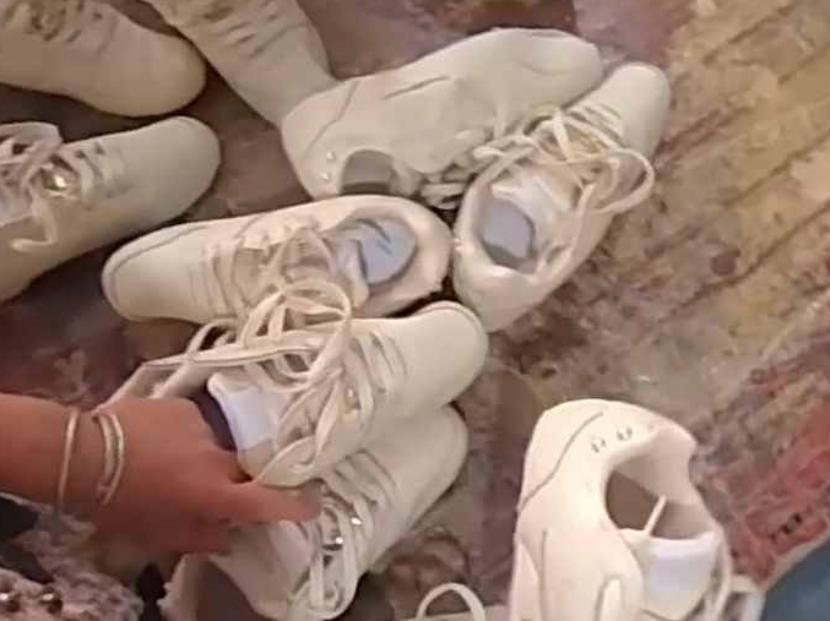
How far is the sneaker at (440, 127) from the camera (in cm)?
71.8
